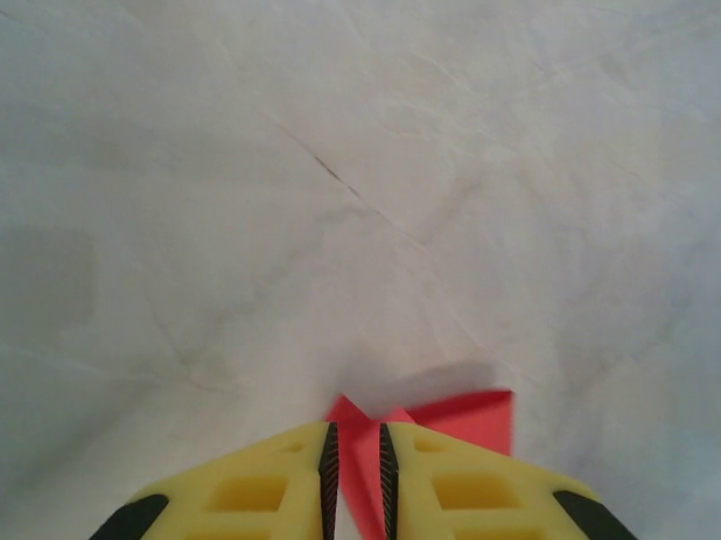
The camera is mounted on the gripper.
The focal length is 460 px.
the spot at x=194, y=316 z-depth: 11.0 cm
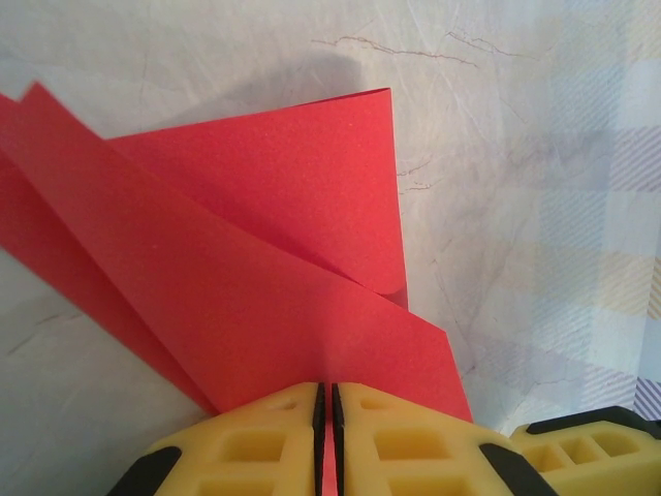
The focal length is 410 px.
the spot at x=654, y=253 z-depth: 47.9 cm
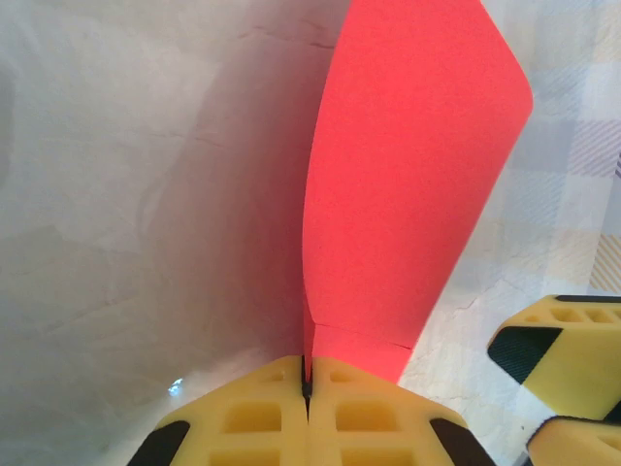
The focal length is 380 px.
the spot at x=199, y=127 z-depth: 8.3 cm
